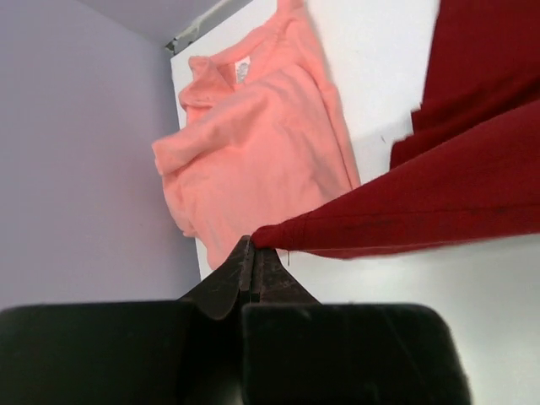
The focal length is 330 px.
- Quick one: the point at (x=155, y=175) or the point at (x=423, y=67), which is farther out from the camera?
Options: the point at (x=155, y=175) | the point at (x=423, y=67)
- the point at (x=155, y=175)
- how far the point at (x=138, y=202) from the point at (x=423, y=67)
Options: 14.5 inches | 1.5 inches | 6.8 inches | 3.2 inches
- 14.5 inches
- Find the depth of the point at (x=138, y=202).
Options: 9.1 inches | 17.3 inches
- 17.3 inches
